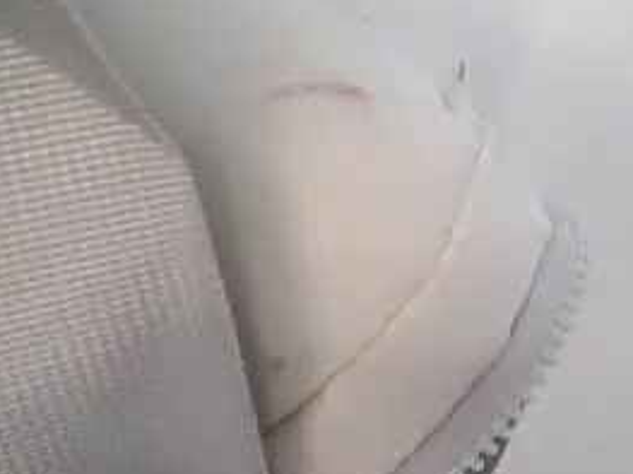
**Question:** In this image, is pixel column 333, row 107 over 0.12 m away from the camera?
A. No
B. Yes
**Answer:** B. Yes

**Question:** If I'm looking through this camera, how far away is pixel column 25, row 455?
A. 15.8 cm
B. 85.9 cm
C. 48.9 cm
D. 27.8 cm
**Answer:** A. 15.8 cm

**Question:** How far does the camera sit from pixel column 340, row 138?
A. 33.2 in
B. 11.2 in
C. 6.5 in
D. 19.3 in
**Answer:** C. 6.5 in

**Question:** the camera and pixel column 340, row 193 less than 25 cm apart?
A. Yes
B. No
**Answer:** A. Yes

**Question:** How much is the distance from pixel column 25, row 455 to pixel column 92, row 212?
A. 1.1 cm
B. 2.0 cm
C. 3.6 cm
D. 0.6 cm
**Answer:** C. 3.6 cm

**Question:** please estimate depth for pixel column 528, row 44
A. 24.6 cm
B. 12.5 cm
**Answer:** A. 24.6 cm

